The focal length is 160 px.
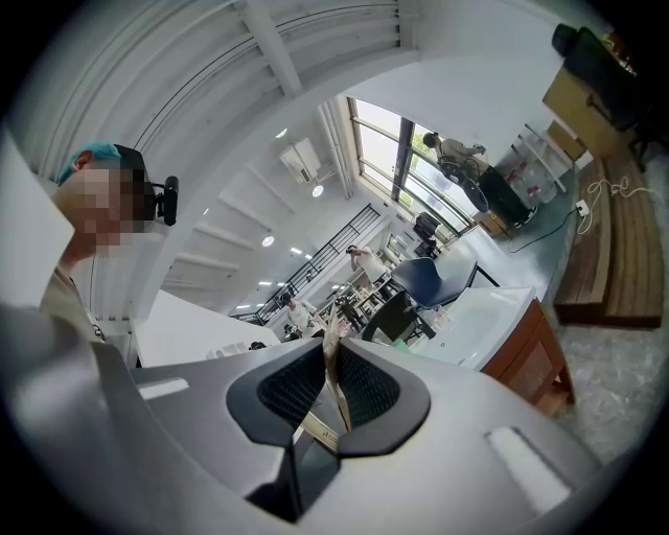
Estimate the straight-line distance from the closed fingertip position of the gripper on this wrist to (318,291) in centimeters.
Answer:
686.9

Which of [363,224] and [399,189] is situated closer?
[399,189]

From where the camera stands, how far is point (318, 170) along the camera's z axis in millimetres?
5749

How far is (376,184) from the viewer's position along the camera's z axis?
571.0cm

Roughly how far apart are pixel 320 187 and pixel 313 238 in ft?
7.936

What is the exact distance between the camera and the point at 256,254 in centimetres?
741.4

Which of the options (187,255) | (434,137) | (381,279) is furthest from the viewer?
(187,255)

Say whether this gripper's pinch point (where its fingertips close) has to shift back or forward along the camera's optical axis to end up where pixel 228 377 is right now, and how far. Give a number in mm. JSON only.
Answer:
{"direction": "back", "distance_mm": 50}

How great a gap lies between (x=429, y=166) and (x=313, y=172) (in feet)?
12.420

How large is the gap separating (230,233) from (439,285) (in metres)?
7.078

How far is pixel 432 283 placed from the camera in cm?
121.7

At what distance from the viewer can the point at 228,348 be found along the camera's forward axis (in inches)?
119.23

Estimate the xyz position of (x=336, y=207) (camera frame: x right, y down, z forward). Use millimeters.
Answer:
(19, -2636, 7281)

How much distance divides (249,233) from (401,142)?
21.436 ft

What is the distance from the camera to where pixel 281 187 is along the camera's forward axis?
5.674 metres

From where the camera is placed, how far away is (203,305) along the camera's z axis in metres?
6.723

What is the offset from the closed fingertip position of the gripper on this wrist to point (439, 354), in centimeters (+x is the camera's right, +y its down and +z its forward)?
(42.4, 31.6, 41.2)

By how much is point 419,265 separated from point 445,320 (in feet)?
2.643

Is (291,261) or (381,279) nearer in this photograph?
(381,279)

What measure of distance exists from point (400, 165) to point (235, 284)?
8.762 metres

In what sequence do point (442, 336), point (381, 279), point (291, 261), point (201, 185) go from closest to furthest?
1. point (442, 336)
2. point (201, 185)
3. point (381, 279)
4. point (291, 261)

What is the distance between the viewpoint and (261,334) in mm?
4588

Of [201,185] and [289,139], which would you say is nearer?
[201,185]

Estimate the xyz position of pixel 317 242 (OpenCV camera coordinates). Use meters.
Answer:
(-0.859, -0.937, 7.329)

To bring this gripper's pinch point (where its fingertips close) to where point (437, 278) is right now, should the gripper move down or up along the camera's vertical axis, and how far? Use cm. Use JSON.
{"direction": "down", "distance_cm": 8.3}

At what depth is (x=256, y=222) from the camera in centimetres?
628.4

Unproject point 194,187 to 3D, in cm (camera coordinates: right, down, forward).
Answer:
(-125.7, -67.5, 106.1)
